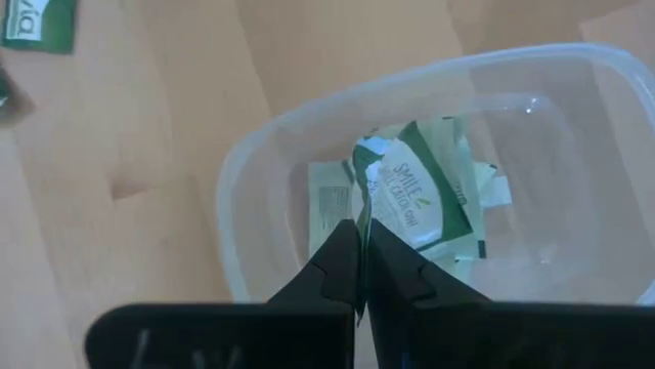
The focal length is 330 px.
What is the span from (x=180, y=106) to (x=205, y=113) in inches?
0.56

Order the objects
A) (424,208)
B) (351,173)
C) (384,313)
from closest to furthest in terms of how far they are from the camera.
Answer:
1. (384,313)
2. (424,208)
3. (351,173)

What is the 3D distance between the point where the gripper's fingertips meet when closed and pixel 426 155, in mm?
46

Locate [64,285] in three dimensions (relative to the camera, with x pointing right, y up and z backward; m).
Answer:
(-0.144, -0.055, -0.180)

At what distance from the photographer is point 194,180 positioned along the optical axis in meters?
0.168

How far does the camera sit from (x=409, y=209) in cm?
12.9

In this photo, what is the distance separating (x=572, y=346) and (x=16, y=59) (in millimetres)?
261

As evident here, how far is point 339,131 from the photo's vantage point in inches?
6.18

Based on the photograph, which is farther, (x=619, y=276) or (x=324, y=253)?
(x=619, y=276)

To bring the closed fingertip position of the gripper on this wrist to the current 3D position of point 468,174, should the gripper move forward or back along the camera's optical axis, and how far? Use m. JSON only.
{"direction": "forward", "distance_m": 0.020}

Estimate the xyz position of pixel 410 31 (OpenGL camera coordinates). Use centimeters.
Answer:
(3.8, 7.0, -15.1)

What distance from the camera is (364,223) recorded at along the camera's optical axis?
0.099 meters

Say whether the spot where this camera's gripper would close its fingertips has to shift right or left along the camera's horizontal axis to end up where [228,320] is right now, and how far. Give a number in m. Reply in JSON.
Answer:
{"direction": "left", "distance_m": 0.021}

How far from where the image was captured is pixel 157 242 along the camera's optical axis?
0.562 feet

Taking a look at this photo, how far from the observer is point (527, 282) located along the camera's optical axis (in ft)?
0.479

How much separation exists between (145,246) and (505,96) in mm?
189

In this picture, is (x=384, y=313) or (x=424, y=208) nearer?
(x=384, y=313)

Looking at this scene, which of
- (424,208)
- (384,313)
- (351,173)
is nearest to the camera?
(384,313)

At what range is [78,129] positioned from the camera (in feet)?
0.582

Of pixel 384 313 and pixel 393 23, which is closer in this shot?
pixel 384 313

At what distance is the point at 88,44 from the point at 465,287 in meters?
0.213

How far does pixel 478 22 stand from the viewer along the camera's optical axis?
0.481 feet

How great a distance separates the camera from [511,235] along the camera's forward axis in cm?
14.6

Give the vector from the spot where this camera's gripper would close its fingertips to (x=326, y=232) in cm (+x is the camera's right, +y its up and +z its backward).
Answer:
(-1.1, -0.3, -4.4)

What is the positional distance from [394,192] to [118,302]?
157mm

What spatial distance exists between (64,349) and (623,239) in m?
0.281

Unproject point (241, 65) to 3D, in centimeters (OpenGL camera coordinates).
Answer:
(-4.3, 5.9, -16.4)
